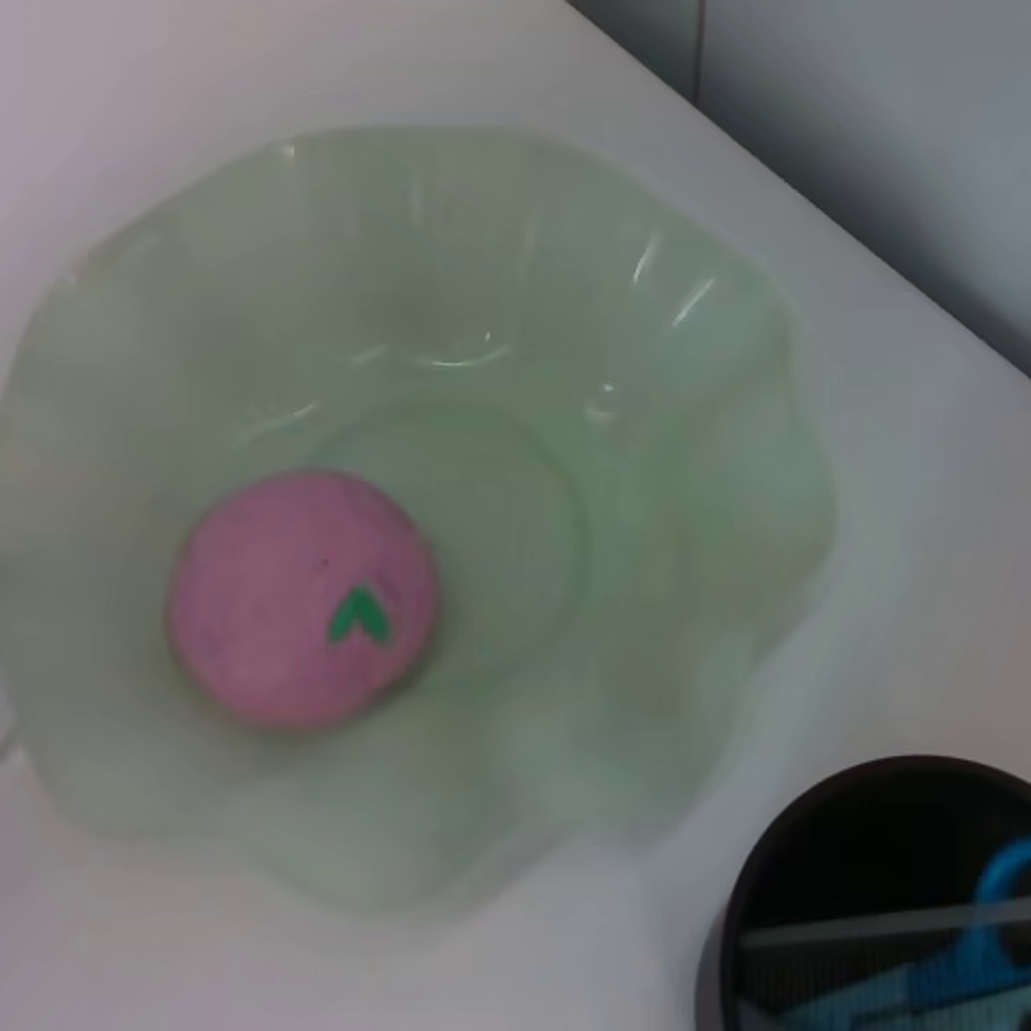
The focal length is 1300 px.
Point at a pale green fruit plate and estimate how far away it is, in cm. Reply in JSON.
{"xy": [458, 316], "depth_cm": 39.4}
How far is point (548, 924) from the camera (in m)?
0.340
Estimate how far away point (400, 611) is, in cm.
32.8
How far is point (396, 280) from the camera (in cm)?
38.7
